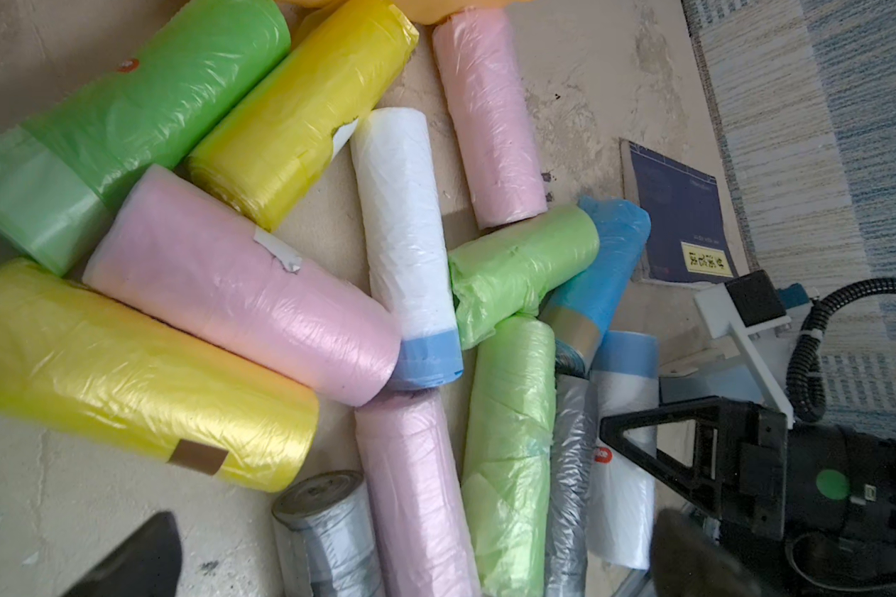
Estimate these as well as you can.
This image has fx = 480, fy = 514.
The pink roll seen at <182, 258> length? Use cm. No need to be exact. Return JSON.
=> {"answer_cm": 13}
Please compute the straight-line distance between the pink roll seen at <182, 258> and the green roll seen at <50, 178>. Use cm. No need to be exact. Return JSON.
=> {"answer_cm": 5}
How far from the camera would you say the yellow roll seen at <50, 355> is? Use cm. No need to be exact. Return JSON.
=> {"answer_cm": 16}
